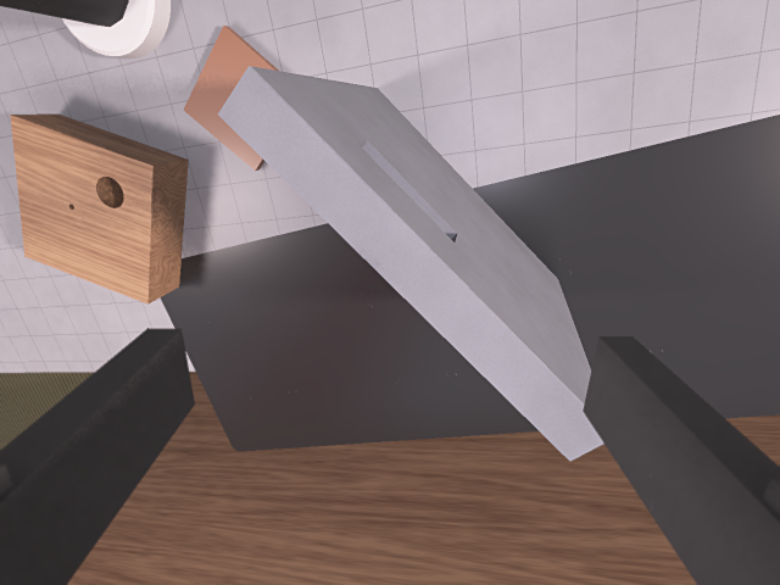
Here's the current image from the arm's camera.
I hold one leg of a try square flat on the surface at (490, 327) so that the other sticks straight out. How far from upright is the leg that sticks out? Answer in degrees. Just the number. 0
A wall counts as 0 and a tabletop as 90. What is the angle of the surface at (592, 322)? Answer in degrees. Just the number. 90
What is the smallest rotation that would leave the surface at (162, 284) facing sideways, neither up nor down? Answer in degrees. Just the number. 0
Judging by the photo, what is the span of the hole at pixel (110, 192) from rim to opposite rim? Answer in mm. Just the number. 26
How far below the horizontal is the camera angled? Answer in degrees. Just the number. 64
